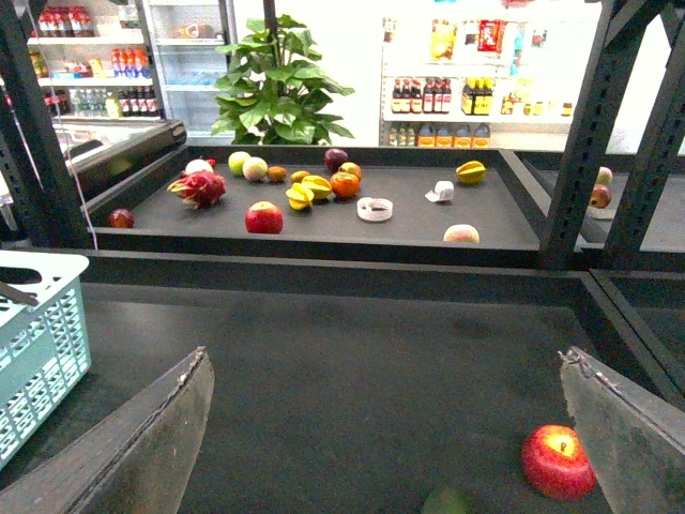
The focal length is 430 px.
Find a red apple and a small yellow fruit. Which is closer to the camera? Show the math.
Red apple: at (262, 216), depth ~ 103.9 cm
Small yellow fruit: at (472, 171), depth ~ 132.1 cm
Comparison: 103.9 < 132.1
Closer: red apple
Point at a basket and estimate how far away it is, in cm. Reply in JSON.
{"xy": [44, 337], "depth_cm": 53.5}
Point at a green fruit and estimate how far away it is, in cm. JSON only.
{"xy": [239, 157], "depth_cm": 145.2}
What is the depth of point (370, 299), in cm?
83.5
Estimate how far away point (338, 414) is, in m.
0.603
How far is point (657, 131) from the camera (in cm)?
68.8
